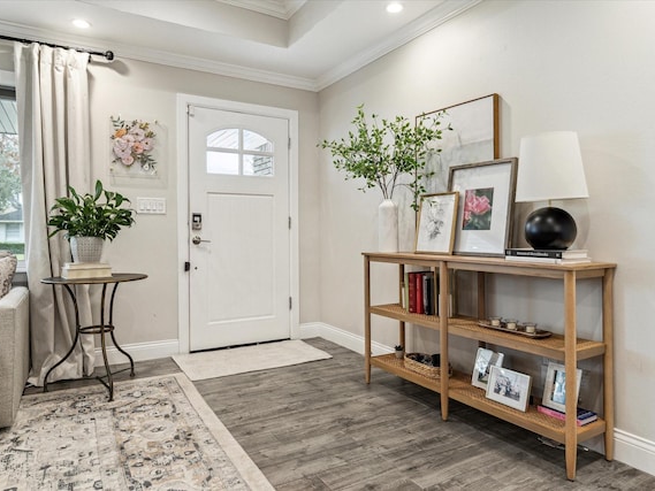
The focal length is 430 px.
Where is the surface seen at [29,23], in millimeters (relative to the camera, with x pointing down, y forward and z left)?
(-1550, 2906, 2081)

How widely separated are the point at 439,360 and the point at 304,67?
273 centimetres

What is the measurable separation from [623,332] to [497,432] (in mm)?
775

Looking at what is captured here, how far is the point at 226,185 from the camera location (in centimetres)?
374

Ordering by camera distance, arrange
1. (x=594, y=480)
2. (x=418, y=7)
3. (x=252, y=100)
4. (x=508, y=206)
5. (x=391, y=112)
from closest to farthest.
(x=594, y=480), (x=508, y=206), (x=418, y=7), (x=391, y=112), (x=252, y=100)

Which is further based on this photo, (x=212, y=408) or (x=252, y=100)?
(x=252, y=100)

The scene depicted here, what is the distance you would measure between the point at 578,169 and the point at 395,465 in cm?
152

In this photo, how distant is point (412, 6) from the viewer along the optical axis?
2773 millimetres

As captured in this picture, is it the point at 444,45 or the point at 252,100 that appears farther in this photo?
the point at 252,100

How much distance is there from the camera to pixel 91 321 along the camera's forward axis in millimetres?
3098

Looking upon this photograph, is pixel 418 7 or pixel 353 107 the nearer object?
pixel 418 7

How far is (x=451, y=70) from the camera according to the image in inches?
109

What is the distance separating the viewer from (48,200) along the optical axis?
9.49ft

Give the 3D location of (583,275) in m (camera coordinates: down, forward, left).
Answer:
(0.13, 1.85, -1.09)

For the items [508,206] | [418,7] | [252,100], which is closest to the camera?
[508,206]

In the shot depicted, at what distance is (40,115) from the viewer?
2880 millimetres

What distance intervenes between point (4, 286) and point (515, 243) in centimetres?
302

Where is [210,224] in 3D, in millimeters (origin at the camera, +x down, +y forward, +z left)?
(-180, 3670, 1023)

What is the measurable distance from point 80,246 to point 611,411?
300 cm

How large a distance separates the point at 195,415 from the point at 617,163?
2461 mm

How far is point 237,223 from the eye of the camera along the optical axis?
380 centimetres

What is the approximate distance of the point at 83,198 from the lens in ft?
9.76

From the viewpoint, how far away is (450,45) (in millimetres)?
2779
